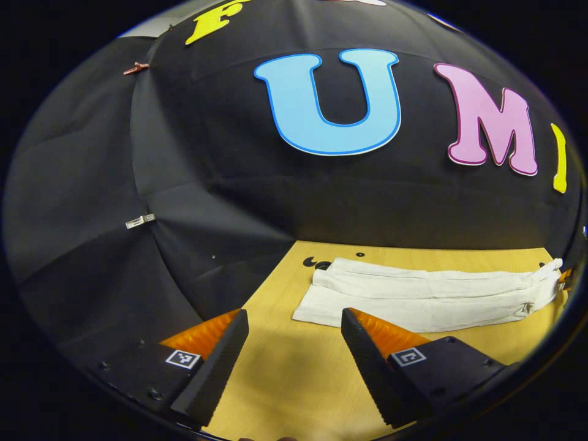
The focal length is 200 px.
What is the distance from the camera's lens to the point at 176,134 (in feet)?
1.616

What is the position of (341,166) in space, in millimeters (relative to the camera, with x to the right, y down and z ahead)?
(112, -146, 438)

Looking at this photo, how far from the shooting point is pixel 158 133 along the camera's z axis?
1.553 feet

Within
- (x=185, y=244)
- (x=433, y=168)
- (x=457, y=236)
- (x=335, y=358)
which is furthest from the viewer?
(x=185, y=244)

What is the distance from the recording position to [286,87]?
35.4 cm

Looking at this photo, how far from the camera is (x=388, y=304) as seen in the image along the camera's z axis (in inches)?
14.21

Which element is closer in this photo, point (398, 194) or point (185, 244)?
point (398, 194)

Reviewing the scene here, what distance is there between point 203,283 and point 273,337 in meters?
0.441

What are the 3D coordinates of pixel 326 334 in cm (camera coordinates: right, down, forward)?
(6.4, 25.1, 31.7)

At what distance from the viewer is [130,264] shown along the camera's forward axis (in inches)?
18.90

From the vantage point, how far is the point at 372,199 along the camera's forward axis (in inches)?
18.57

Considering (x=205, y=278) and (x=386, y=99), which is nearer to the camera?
(x=386, y=99)

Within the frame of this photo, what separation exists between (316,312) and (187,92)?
2.557 feet

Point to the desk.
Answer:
(294, 373)

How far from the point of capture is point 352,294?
41.2 cm

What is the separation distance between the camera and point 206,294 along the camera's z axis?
65.6 cm

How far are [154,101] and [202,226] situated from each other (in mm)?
560

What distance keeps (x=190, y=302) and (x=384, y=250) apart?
74.5 cm
